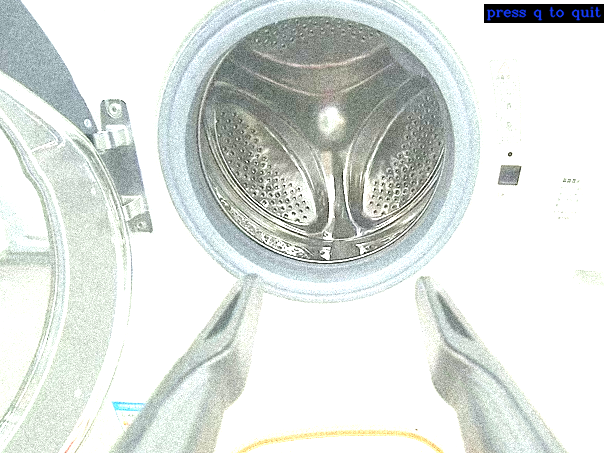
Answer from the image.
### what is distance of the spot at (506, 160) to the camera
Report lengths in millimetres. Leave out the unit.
383

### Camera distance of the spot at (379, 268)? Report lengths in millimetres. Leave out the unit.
450

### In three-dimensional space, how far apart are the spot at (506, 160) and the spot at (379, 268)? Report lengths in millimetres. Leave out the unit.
184

